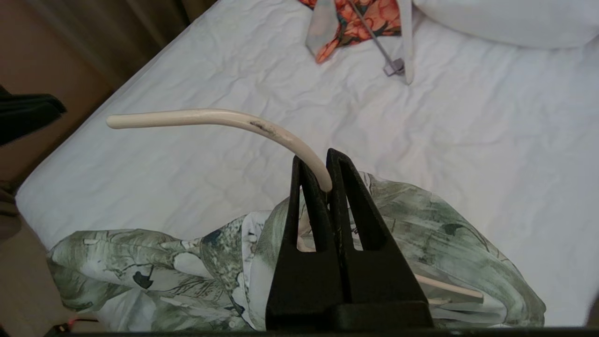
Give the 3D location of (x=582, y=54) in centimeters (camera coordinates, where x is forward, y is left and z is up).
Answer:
(70.5, -67.1, 27.3)

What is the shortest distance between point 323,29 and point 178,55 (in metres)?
0.438

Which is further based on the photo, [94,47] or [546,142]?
[94,47]

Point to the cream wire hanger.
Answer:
(220, 120)

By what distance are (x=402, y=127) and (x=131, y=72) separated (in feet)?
5.010

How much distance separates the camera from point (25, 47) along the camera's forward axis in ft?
4.047

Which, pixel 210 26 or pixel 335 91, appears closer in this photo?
pixel 335 91

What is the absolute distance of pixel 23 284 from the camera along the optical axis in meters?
1.401

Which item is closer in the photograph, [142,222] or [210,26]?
[142,222]

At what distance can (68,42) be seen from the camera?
4.392 ft

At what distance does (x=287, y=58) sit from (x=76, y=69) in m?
1.194

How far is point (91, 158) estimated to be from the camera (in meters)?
0.790

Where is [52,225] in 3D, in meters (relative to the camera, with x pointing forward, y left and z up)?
(0.720, 0.597, -0.136)

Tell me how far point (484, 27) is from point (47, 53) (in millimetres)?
1661

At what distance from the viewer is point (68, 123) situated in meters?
1.499

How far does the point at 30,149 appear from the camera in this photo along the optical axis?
1.427m

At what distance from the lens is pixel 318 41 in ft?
2.669

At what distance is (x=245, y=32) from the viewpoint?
887 mm
